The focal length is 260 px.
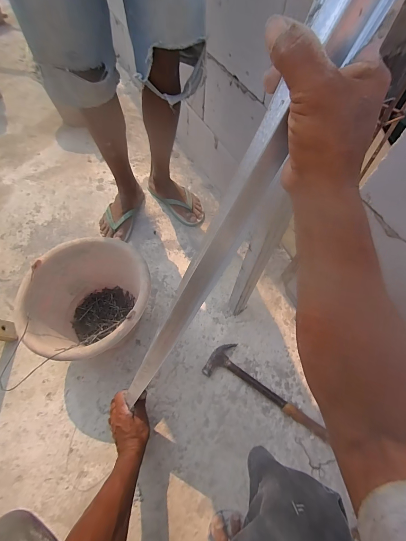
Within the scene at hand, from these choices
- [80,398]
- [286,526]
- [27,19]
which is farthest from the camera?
[80,398]

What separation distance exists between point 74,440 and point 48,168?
97.0cm

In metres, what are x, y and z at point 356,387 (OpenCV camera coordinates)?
(0.119, 0.090, 0.201)

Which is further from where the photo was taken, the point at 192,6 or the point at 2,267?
the point at 2,267

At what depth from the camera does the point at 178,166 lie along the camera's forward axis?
43.33 inches

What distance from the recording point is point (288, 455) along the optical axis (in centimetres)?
61.2

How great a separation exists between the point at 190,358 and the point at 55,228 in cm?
64.2

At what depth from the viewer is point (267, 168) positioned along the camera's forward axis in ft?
0.75

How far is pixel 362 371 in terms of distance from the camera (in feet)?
0.65

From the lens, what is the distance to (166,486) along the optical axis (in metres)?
0.57

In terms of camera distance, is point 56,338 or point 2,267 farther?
point 2,267

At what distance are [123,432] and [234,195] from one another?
502 millimetres

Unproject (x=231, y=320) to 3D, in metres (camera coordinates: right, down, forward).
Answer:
(0.084, 0.147, 0.767)

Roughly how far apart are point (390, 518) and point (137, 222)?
2.956ft

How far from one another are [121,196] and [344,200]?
81.2cm

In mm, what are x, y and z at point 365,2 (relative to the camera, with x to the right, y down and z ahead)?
(101, -167, 161)

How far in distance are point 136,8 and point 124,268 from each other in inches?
22.16

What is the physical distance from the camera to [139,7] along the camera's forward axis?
1.637 ft

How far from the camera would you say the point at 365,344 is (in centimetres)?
19.4

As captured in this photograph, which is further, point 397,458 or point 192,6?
point 192,6

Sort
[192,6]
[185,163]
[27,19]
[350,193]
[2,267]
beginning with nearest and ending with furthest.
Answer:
[350,193], [27,19], [192,6], [2,267], [185,163]

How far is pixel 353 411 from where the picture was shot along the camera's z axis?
0.673 ft

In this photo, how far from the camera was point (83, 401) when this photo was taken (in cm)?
64.4
